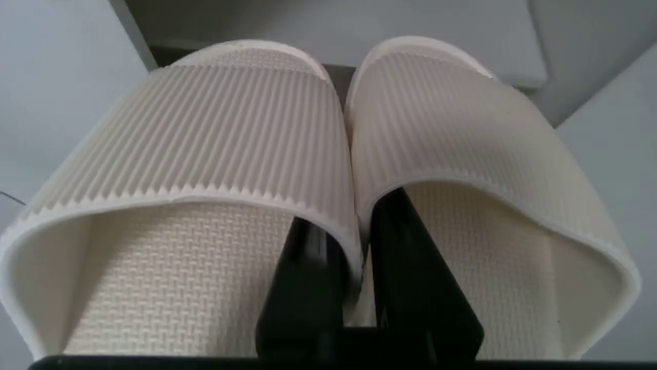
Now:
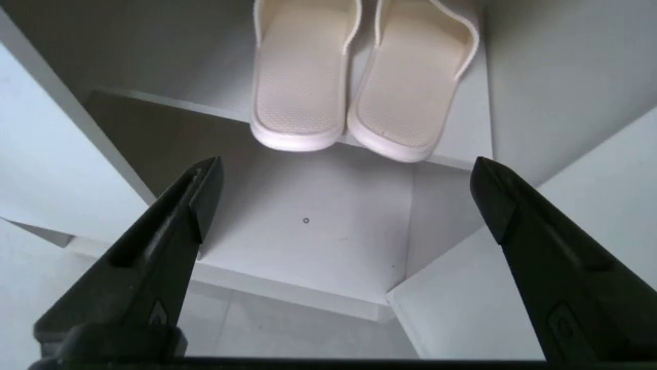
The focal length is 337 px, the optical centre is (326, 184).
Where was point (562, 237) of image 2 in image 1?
on the gripper
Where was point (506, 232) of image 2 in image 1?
on the gripper
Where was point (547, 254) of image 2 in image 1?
on the gripper
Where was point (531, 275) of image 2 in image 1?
on the gripper
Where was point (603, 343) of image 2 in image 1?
on the gripper
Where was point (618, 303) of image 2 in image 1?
on the gripper
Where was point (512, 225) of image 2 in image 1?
on the gripper
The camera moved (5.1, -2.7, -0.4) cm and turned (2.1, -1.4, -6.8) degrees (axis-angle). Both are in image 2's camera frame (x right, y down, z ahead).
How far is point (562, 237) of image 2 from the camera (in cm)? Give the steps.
In image 1: it moves with the camera, so can't triangulate
Depth ~ 8.3 cm
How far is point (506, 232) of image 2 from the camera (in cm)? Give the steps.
In image 1: it moves with the camera, so can't triangulate
Depth ~ 10.5 cm
